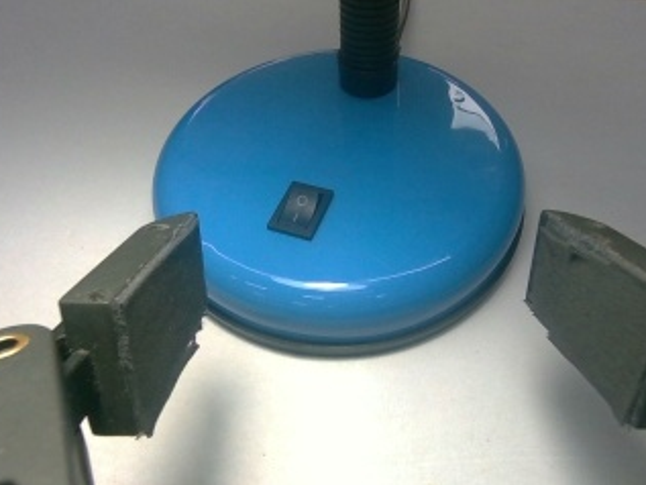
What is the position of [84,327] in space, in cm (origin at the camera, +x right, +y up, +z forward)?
(-3.6, -1.3, 6.7)

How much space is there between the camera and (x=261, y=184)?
153 mm

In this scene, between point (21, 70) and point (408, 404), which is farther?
point (21, 70)

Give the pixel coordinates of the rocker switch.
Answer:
(298, 208)

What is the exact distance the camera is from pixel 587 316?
0.081 m

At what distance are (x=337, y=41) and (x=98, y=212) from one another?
0.159 m

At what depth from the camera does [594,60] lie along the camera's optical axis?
0.230 metres

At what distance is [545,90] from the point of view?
216 millimetres

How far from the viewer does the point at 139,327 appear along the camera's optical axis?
7.2 cm

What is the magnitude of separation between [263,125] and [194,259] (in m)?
0.093

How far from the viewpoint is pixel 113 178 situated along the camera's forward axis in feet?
0.636

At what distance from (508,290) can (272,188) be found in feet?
0.290

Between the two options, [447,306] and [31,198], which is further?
[31,198]

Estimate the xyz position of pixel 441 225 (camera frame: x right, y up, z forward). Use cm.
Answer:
(3.8, 0.6, 14.1)

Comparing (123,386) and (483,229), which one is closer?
(123,386)

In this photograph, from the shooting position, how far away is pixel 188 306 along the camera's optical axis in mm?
89

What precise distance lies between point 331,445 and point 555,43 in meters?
0.240

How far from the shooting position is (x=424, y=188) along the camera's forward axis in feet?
0.489
